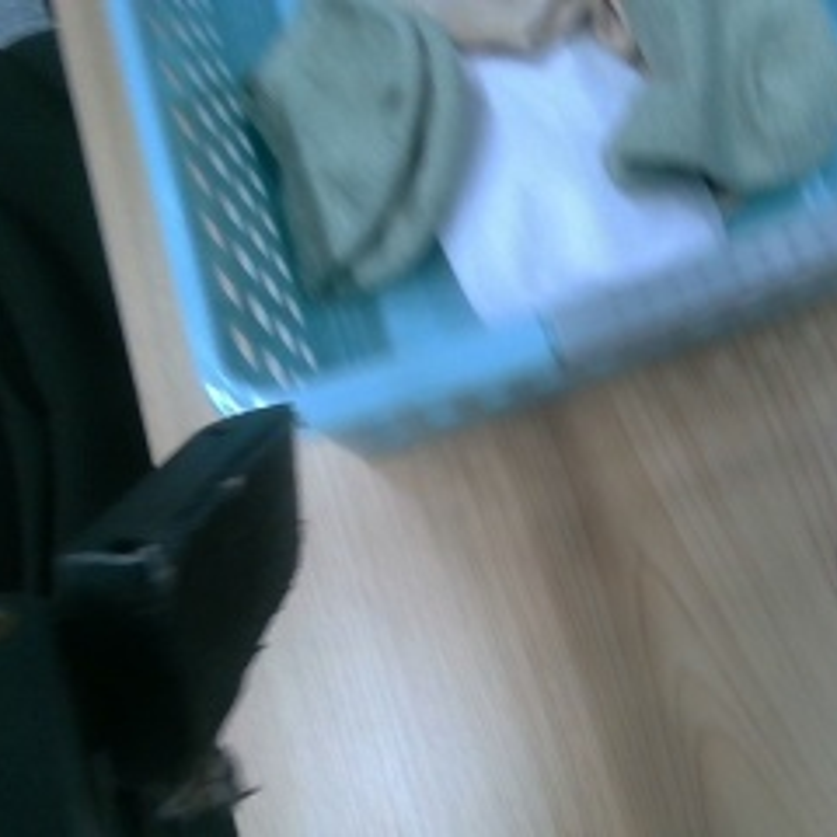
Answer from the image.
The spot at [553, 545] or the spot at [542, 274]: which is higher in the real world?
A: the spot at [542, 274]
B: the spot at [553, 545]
A
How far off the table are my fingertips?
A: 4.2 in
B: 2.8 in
A
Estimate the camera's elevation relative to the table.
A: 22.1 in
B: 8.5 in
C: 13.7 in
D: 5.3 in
B
